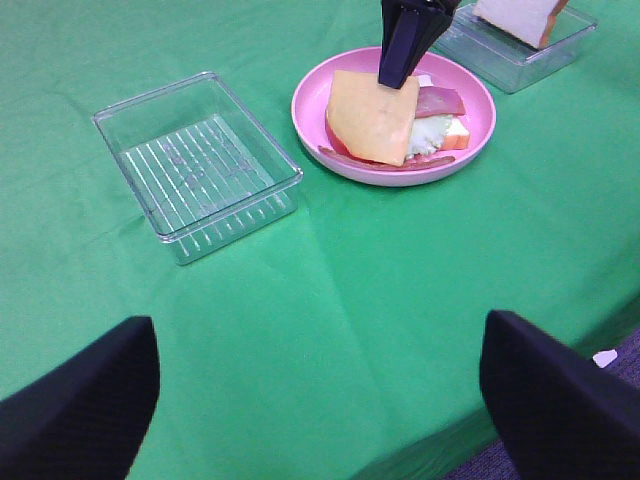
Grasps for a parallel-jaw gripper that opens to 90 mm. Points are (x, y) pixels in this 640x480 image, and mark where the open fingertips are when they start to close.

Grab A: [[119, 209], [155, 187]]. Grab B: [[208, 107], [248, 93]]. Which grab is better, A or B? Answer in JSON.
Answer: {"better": "A", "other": "off_balance"}

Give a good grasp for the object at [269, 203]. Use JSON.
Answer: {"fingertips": [[242, 158], [285, 142]]}

